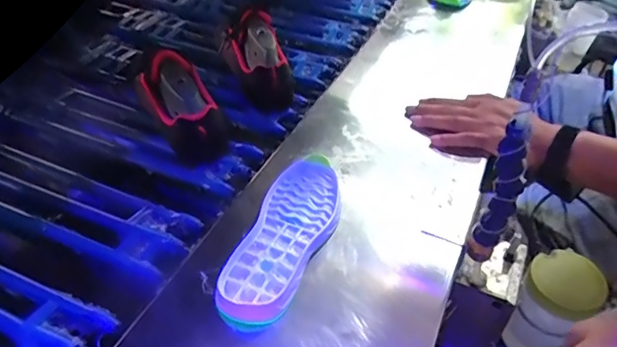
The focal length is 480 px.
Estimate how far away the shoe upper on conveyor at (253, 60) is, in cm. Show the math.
Endpoints: (239, 11), (278, 112)
Real size ~ 15.9 cm
Size in the image = sqrt((278 - 239)**2 + (112 - 11)**2) = 108 px
Depth = focal length * real size / size in the image = 480 * 15.9 / 108 = 70.7 cm
